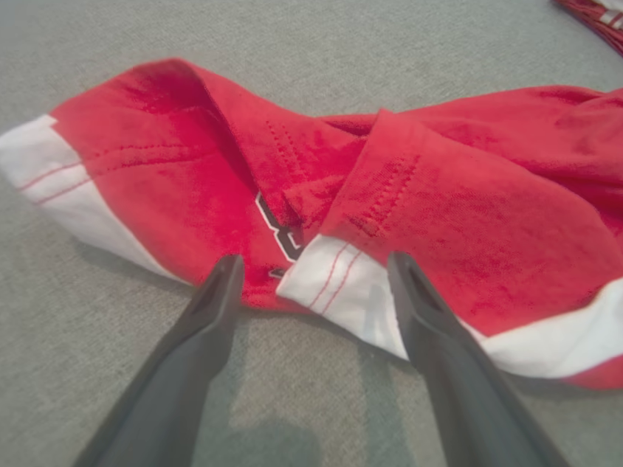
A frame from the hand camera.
Please compare the spot at pixel column 80, row 419 and the spot at pixel column 551, row 93 and say which is nearer to the camera.
The spot at pixel column 80, row 419.

Calculate the distance from the white leg hem located at column 329, row 288 to the spot at pixel column 551, row 93.
Approximately 16.7 cm.

What's the 3D distance the spot at pixel column 53, row 173 to the spot at pixel column 70, row 185?
Approximately 0.5 cm.

Please report the distance between the lens and the white leg hem located at column 329, row 288.
Approximately 12.4 cm.

